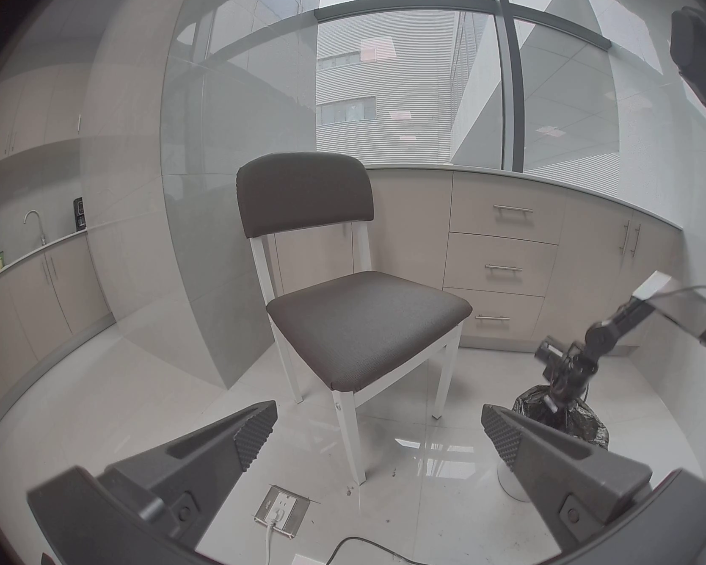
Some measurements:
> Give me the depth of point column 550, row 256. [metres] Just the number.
0.649
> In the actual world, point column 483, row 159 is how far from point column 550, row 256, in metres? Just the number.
0.744
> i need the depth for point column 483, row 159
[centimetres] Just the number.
105.8
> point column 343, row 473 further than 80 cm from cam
nope
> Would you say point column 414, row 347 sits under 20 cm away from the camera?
nope
